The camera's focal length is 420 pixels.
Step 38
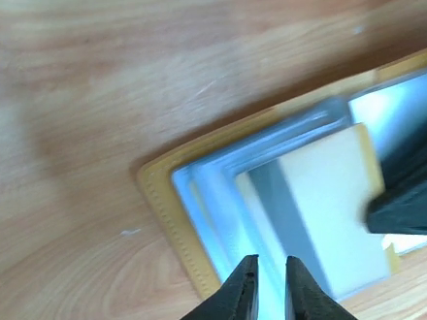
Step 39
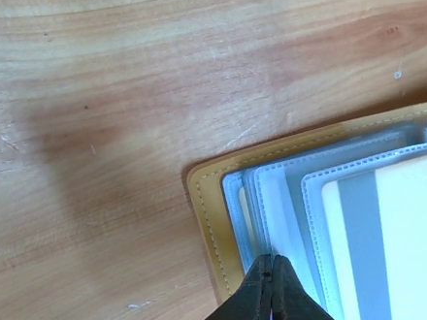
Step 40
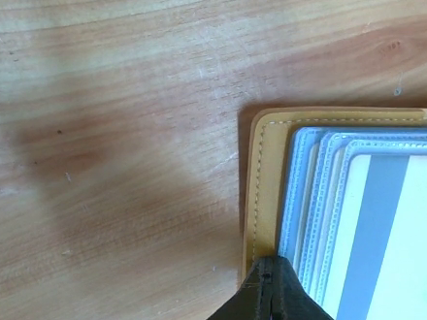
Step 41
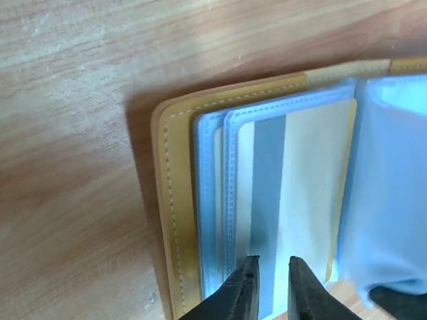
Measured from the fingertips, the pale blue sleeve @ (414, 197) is 0.056 metres away.
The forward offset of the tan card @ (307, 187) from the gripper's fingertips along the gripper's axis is 0.021 metres.
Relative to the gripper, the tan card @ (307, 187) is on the right.
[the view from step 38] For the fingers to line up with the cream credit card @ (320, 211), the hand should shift 0.021 metres to the right.
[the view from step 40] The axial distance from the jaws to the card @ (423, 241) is 0.005 metres.
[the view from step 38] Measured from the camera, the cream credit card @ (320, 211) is 0.177 metres away.
